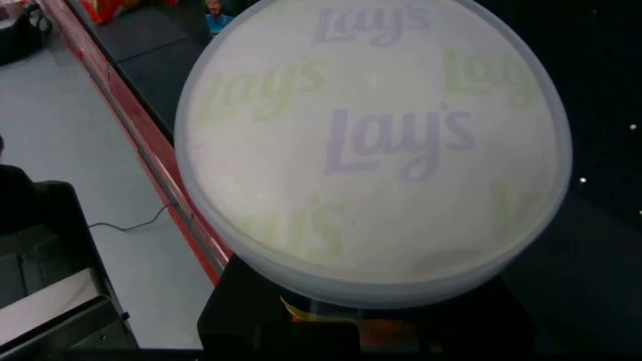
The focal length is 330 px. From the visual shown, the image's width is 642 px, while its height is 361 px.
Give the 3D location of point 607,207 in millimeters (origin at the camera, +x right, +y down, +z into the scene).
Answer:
(280, 24, 318)

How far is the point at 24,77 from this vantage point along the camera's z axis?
7.094 ft

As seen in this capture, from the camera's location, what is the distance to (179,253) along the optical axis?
132.5 centimetres

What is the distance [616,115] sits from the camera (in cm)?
28.0

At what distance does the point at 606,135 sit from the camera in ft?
0.962

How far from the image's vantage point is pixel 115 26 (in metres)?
0.624

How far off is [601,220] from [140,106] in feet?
1.791

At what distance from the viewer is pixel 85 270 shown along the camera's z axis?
0.464 m

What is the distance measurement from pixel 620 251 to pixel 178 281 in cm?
129.9

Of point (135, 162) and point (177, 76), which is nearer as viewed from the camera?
point (177, 76)

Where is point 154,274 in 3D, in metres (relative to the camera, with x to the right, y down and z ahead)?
(-0.642, 0.362, 1.288)

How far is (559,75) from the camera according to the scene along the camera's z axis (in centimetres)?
29.8

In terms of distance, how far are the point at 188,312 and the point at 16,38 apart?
2.434 m

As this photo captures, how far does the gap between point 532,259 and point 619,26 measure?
19.7cm

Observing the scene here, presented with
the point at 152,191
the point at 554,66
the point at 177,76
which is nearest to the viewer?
the point at 554,66

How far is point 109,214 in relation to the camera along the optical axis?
1.480 meters

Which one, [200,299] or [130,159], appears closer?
[200,299]

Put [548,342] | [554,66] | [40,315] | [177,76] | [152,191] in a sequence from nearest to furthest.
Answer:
[548,342] → [554,66] → [40,315] → [177,76] → [152,191]

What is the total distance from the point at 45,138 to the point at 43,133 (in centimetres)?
4.9

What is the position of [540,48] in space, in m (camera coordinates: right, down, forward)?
(0.203, -0.123, 0.301)

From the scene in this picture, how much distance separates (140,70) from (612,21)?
573 millimetres

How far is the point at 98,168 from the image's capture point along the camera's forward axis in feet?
5.385

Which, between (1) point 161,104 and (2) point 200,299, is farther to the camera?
(2) point 200,299
